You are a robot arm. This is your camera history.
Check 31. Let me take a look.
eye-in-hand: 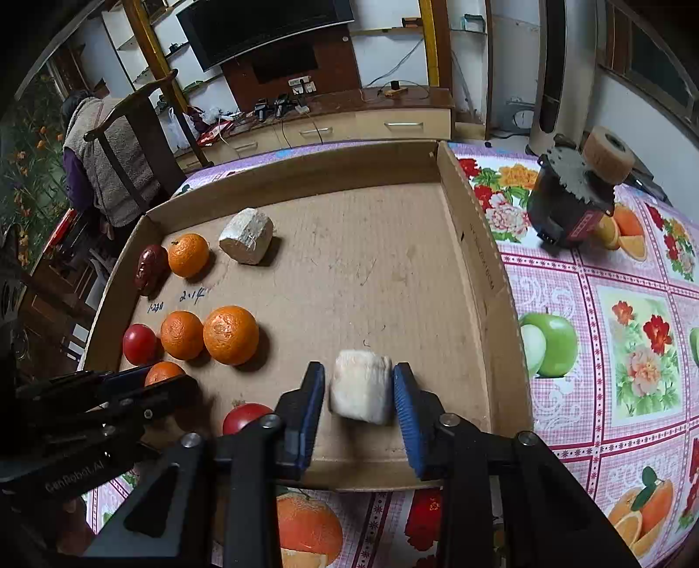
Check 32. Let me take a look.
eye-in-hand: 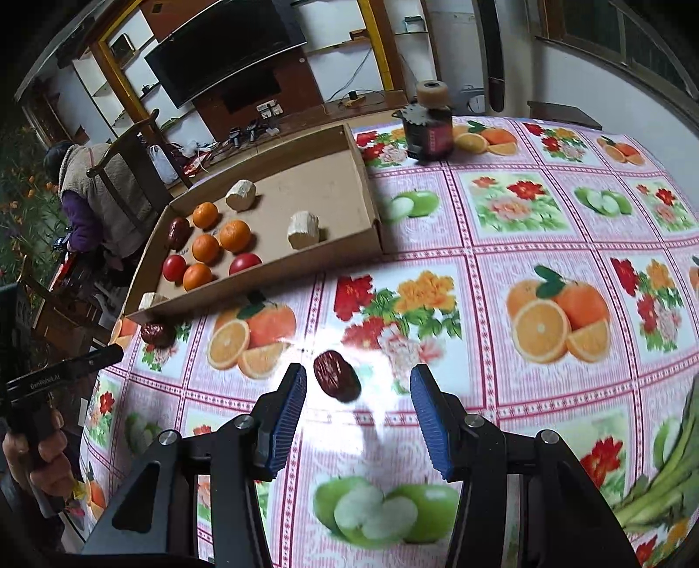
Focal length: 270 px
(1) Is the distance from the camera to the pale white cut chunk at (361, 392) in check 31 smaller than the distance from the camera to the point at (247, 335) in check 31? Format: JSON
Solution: {"result": true}
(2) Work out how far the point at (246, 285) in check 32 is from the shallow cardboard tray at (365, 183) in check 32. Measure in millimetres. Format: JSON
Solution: {"result_mm": 132}
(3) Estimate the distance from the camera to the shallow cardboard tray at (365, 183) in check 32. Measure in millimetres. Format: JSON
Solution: {"result_mm": 209}
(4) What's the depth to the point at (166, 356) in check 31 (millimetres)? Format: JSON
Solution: {"result_mm": 161}
